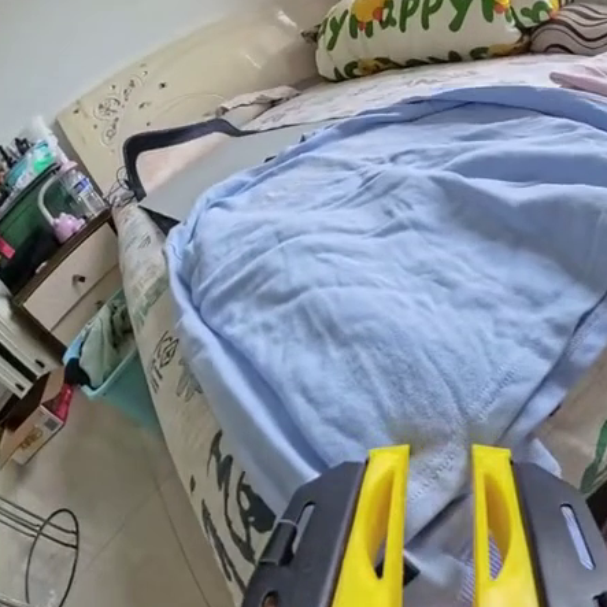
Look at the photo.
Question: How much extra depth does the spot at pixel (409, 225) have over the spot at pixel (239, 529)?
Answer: 14 cm

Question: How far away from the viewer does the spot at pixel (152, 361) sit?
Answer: 51 cm

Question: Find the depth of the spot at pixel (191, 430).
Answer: 34 cm

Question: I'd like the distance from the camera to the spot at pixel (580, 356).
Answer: 20 cm

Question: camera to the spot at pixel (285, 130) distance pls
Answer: 127 cm

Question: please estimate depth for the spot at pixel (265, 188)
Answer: 71 cm

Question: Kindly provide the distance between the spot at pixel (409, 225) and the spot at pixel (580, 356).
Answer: 22 cm

